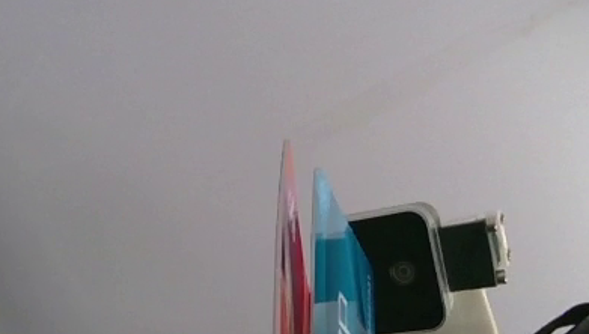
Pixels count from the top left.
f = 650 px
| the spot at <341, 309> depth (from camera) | 142 millimetres |
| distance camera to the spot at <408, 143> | 653 millimetres |
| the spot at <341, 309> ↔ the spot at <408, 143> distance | 524 millimetres |
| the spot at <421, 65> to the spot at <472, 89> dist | 55 millimetres |
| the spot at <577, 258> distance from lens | 636 millimetres |
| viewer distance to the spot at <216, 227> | 659 millimetres |
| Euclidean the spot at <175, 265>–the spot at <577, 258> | 399 millimetres |
